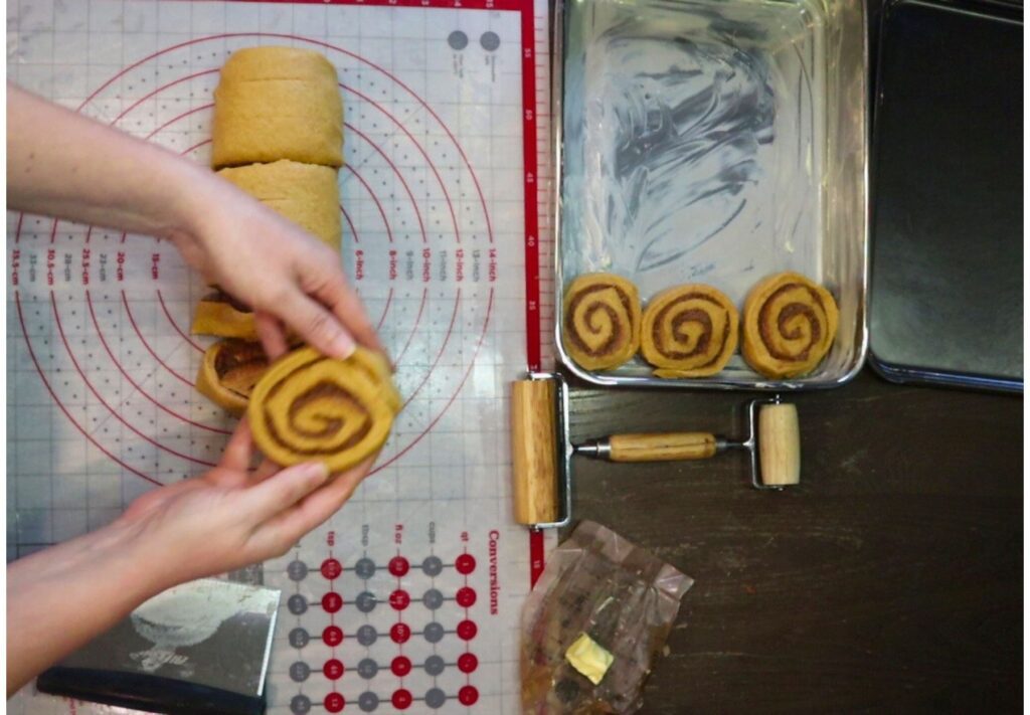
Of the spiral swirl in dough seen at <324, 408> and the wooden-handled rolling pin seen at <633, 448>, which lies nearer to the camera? Pretty sure it's the spiral swirl in dough.
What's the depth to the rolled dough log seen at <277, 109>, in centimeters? Somewhere near 72.3 centimeters.
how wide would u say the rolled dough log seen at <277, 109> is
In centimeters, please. Looks like 9.2 centimeters.
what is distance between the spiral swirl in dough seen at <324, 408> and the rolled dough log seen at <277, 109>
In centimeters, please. It's about 23.8 centimeters.
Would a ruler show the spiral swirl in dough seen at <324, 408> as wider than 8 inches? nope
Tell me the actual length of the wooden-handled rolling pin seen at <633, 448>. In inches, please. Around 8.4 inches long.
